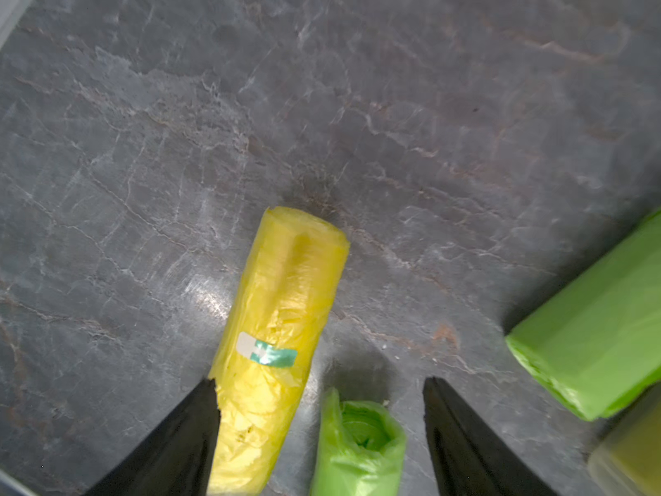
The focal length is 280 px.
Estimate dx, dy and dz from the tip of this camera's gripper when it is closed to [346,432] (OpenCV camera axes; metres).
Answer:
(0.013, 0.048, 0.061)

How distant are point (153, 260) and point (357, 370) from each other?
0.15m

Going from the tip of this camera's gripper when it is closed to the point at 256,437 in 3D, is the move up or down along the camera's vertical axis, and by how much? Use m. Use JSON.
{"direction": "down", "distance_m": 0.040}

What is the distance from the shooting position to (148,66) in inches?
6.04

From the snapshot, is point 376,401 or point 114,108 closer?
point 114,108

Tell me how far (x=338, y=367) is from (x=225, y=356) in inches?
3.20

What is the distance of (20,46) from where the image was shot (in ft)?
0.48

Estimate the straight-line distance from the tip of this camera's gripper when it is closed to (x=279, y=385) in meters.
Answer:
0.05

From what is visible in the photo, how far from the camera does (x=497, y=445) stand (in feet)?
0.23

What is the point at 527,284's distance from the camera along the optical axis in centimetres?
18.9

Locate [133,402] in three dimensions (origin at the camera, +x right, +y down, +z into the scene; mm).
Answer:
(-132, 96, 181)

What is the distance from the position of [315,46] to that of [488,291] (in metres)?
0.18

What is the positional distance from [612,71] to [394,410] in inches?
9.45

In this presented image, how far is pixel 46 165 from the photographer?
15.7 cm

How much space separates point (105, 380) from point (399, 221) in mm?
215

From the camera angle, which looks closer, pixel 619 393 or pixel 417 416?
pixel 619 393

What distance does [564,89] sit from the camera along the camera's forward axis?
0.565ft

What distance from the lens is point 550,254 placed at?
0.19 m

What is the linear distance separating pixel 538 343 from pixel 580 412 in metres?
0.04

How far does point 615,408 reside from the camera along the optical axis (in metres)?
0.15

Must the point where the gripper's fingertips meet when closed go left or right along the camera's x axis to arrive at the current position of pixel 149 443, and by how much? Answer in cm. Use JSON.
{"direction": "left", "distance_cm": 3.8}

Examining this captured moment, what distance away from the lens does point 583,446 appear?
20.9 centimetres

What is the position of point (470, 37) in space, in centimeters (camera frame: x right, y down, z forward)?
(8.2, -11.6, 16.4)

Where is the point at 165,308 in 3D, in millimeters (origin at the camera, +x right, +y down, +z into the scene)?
(-106, 36, 174)

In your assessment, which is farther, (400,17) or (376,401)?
(376,401)
